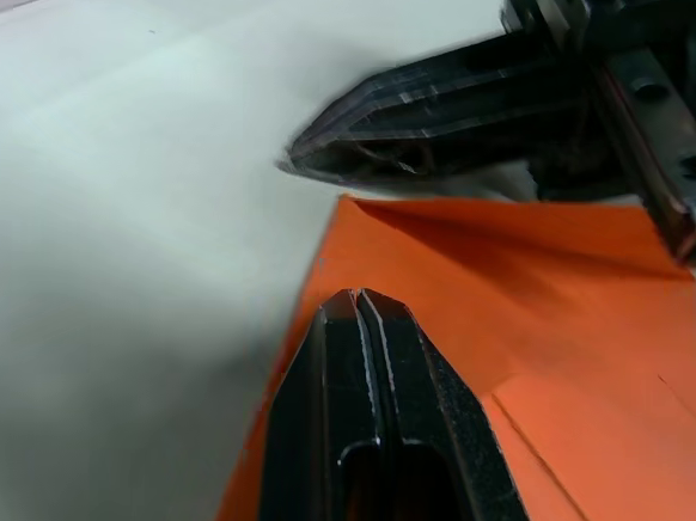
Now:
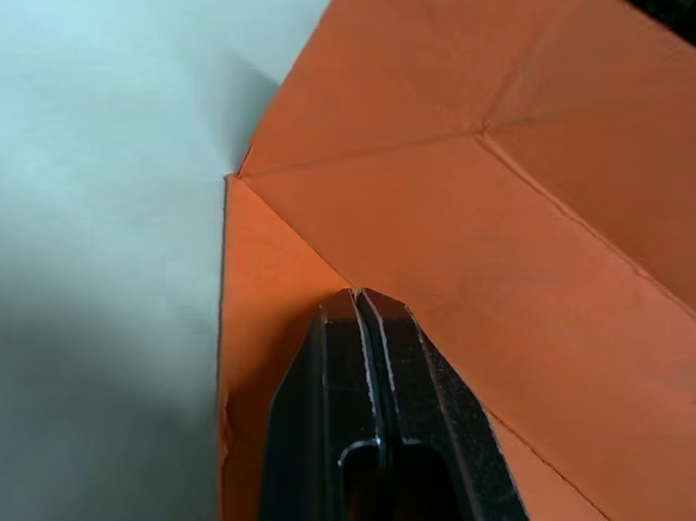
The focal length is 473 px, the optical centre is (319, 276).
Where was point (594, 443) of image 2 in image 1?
[671, 431]
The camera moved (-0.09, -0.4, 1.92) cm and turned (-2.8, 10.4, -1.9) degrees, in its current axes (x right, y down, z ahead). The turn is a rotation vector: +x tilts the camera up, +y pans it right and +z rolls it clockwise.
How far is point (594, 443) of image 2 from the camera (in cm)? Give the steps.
Same point in image 1: (671, 431)
Lens distortion: small
With the camera's turn undone = (671, 431) rotated by (2.8, -10.4, 1.9) degrees = (544, 400)
Parallax in x = 544 − 594 = -50 px
Pixels from centre = 544 − 319 = 225 px
Depth = (focal length × move right − pixels from centre × move ahead) / parallax = (473 × (-0.09) − 225 × 1.92) / (-50) = (-42.57 − 432) / (-50) = -474.57 / (-50) = 9.5 cm
